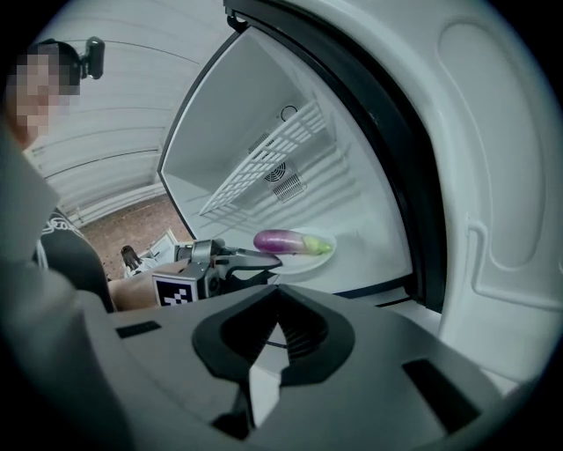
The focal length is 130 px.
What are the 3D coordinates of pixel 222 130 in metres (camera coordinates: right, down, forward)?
(-0.146, -0.228, 0.279)

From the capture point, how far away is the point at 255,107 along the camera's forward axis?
0.853 ft

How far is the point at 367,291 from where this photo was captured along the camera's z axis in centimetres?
17.2

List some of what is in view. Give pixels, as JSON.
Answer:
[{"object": "door", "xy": [493, 219]}]

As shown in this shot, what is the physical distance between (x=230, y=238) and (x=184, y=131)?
303 mm

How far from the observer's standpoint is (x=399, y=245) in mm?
140

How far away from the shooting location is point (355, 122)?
0.093m

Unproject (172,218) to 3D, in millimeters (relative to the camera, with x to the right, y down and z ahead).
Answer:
(-2291, -85, 2378)

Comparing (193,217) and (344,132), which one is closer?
(344,132)

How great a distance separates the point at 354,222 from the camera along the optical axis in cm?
32.6

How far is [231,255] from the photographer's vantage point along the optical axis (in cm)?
21.2

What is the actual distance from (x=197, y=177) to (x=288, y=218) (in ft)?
1.027

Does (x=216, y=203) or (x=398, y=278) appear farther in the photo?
(x=216, y=203)

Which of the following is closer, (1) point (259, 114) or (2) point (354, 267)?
(2) point (354, 267)

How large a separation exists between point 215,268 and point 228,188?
17.9 cm

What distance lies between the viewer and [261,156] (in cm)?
22.7

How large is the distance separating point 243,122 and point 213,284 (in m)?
0.364

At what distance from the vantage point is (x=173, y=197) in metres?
0.294
